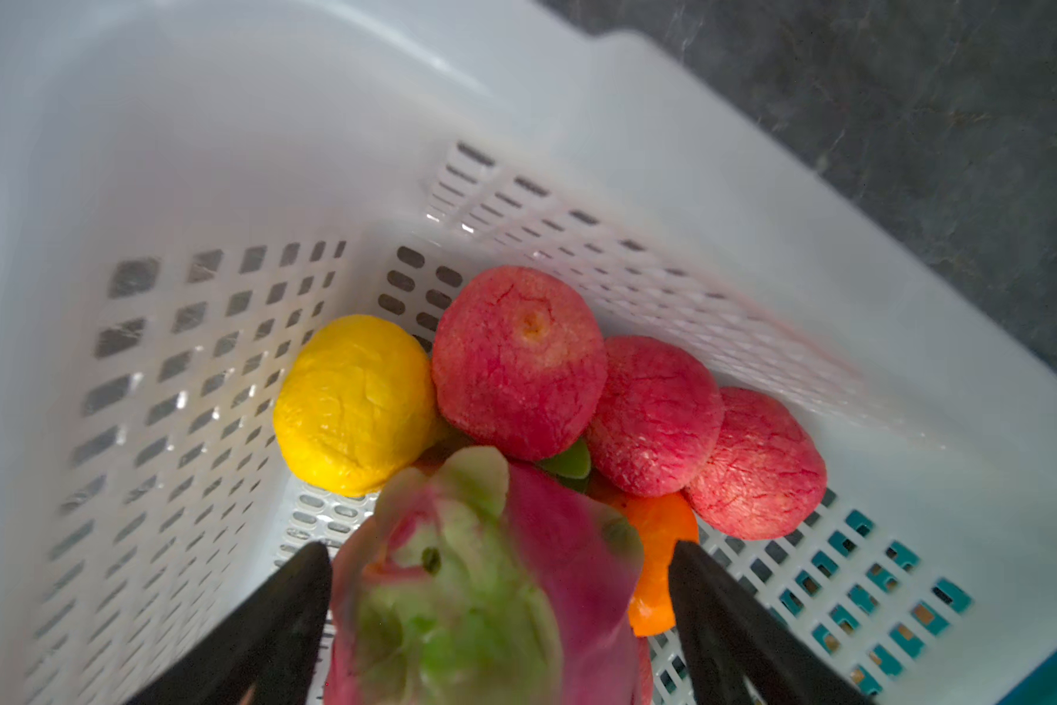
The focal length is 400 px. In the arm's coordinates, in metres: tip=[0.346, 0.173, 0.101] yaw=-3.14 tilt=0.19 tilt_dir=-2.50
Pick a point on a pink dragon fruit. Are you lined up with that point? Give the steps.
Pink dragon fruit: at (479, 580)
Where the gripper would land: (494, 565)
Error right in the picture ≈ -0.005 m
Error up in the picture ≈ 0.010 m, after correcting for the viewing angle (in raw pixels, the point is below the landing spot)
Picture right, in the arm's axes = (cos(yaw), sin(yaw)) = (cos(-3.14), sin(-3.14)) = (-1.000, -0.002)
Picture up, in the arm's axes = (-sin(yaw), cos(yaw)) = (0.002, -1.000)
Move = error right × picture right + error up × picture up = -0.005 × (-1.000, -0.002) + 0.010 × (0.002, -1.000) = (0.005, -0.010) m
New position = tip + move = (0.346, 0.173) + (0.005, -0.010) = (0.351, 0.163) m
Distance to move = √(0.005² + (-0.010)²) = 0.011 m
Lined up (within 0.02 m)? 0.011 < 0.02, so yes
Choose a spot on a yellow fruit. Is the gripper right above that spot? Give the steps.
Yellow fruit: at (357, 403)
Where the gripper would land: (494, 565)
Error right in the picture ≈ -0.034 m
Error up in the picture ≈ 0.025 m
Picture right, in the arm's axes = (cos(yaw), sin(yaw)) = (cos(-3.14), sin(-3.14)) = (-1.000, -0.002)
Picture up, in the arm's axes = (-sin(yaw), cos(yaw)) = (0.002, -1.000)
Move = error right × picture right + error up × picture up = -0.034 × (-1.000, -0.002) + 0.025 × (0.002, -1.000) = (0.034, -0.025) m
New position = tip + move = (0.346, 0.173) + (0.034, -0.025) = (0.380, 0.148) m
Distance to move = √(0.034² + (-0.025)²) = 0.042 m
Lined up (within 0.02 m)? 0.042 ≥ 0.02, so no
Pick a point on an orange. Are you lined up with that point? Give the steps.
Orange: at (655, 550)
Where the gripper would land: (494, 565)
Error right in the picture ≈ 0.068 m
Error up in the picture ≈ -0.043 m, after correcting for the viewing angle (in raw pixels, the point is above the landing spot)
Picture right, in the arm's axes = (cos(yaw), sin(yaw)) = (cos(-3.14), sin(-3.14)) = (-1.000, -0.002)
Picture up, in the arm's axes = (-sin(yaw), cos(yaw)) = (0.002, -1.000)
Move = error right × picture right + error up × picture up = 0.068 × (-1.000, -0.002) + (-0.043) × (0.002, -1.000) = (-0.068, 0.043) m
New position = tip + move = (0.346, 0.173) + (-0.068, 0.043) = (0.278, 0.216) m
Distance to move = √((-0.068)² + 0.043²) = 0.080 m
Lined up (within 0.02 m)? 0.080 ≥ 0.02, so no
